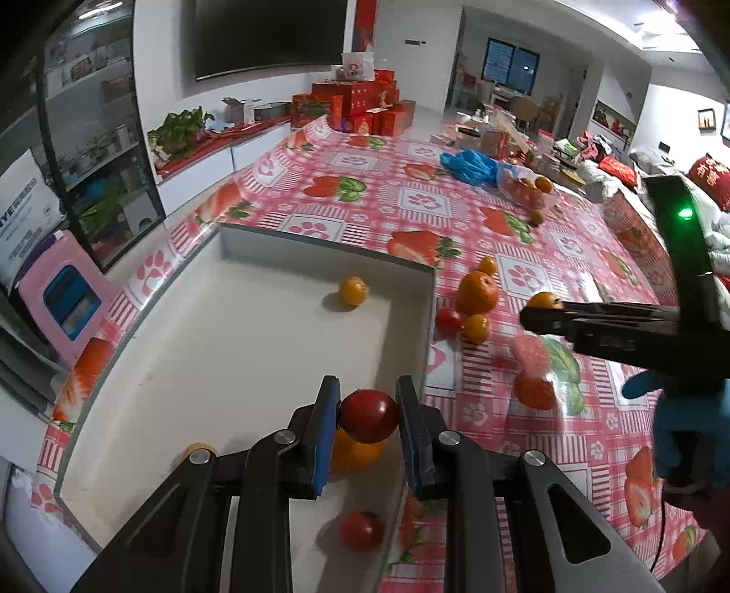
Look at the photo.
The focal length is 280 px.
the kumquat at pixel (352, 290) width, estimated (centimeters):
2.4
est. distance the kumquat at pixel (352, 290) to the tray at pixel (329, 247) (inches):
1.9
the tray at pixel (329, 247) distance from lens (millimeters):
239
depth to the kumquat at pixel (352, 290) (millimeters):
223
